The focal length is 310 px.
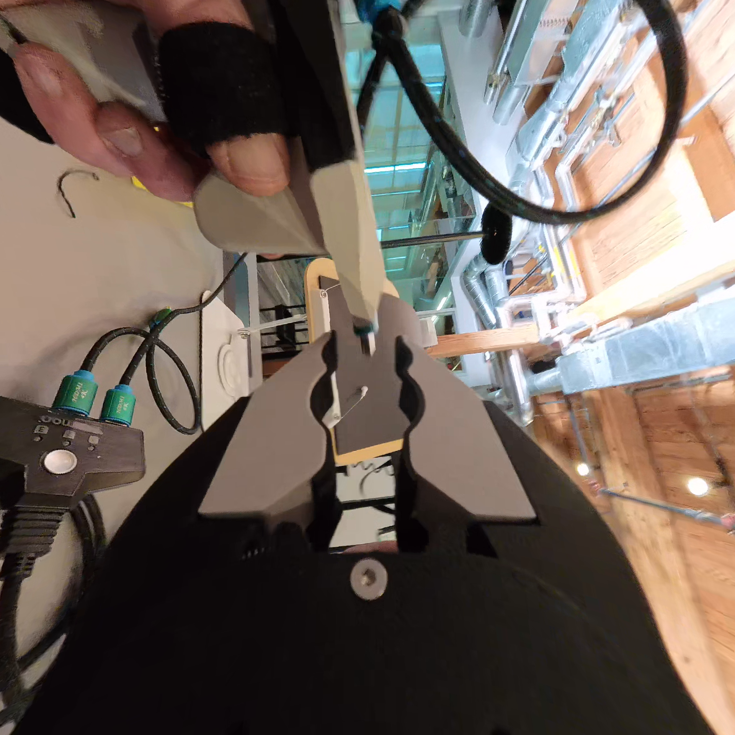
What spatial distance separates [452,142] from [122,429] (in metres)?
0.264

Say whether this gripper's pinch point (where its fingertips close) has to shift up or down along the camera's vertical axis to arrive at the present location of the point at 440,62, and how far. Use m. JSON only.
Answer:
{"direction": "up", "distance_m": 4.372}

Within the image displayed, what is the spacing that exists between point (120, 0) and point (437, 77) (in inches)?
249.57

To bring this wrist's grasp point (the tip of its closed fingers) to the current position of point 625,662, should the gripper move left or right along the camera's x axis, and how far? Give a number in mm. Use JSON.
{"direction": "right", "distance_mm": 35}

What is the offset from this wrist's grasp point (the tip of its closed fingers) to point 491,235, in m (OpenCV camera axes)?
(0.792, -0.829, 1.822)

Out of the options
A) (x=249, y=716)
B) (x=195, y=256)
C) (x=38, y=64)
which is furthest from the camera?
(x=195, y=256)

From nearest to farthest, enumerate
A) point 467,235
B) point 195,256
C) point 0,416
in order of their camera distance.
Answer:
1. point 0,416
2. point 195,256
3. point 467,235

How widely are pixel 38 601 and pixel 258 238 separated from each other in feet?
0.899

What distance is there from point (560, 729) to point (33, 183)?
37.3 centimetres

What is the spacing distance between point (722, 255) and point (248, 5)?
2464mm

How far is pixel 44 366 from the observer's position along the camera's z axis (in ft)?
0.715

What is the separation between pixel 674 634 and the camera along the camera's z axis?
2468mm

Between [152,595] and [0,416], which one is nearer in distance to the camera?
[152,595]

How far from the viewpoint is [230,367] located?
0.504 m

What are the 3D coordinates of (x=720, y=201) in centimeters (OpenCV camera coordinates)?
(217.1, -101.9, 189.8)

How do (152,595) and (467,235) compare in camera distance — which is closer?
(152,595)

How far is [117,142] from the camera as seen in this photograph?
10.6 centimetres

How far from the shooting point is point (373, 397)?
54.1 cm

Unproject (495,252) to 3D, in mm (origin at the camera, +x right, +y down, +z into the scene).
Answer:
(815, -732, 1969)

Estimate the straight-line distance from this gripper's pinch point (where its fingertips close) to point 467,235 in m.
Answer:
2.076

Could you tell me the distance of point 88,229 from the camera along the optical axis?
0.885 feet

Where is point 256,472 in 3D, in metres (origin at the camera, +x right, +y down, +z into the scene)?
(-0.026, 0.024, 0.071)

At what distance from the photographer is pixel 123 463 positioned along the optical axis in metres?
0.209

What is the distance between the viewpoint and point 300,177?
95mm

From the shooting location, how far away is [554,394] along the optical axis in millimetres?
3827

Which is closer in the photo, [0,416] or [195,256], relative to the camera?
[0,416]

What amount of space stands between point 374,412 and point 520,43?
13.430ft
